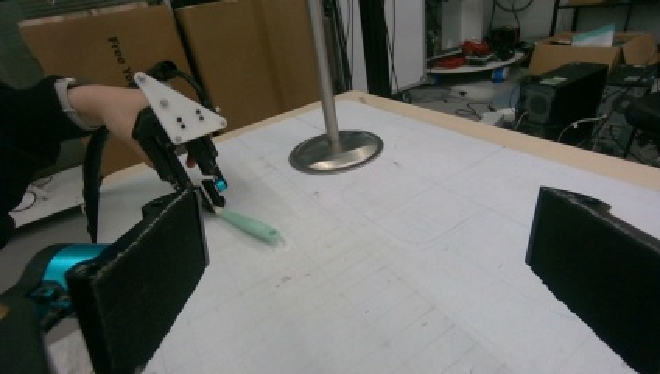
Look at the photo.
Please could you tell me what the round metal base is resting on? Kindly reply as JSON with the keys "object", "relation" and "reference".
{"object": "round metal base", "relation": "on", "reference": "white table surface"}
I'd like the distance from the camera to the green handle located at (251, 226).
~14.7 inches.
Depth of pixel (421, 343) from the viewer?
~9.2 inches.
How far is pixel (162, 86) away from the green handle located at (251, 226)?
~6.5 inches.
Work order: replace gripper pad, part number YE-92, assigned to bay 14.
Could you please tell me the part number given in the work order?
The part number given in the work order is YE-92.
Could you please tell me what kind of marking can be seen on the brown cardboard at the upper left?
Dark printed lettering
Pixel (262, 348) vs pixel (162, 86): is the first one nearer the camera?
Yep.
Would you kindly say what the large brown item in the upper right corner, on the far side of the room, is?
An open cardboard box
